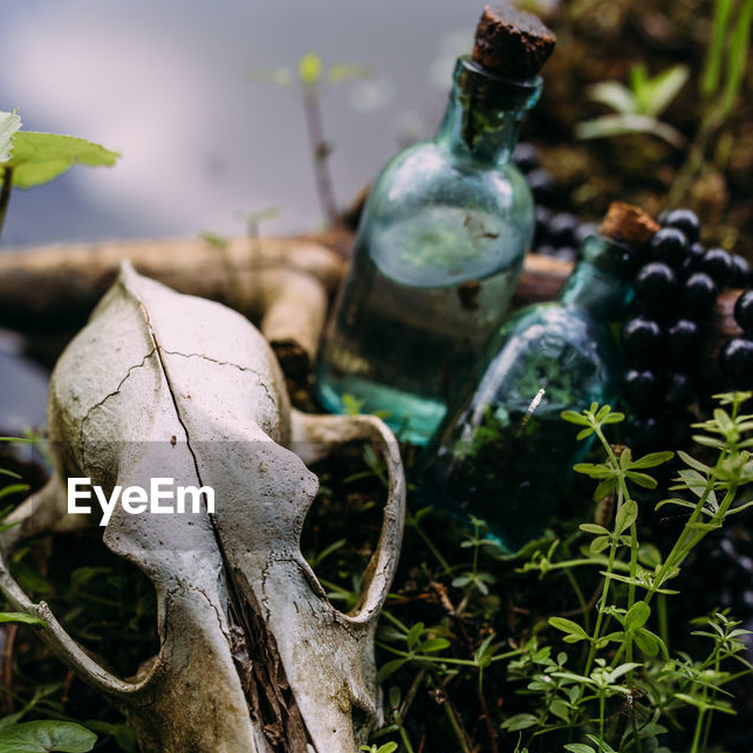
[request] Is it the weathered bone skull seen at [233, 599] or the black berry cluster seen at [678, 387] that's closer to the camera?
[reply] The weathered bone skull
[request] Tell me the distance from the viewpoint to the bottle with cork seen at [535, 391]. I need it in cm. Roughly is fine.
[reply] Approx. 30 centimetres
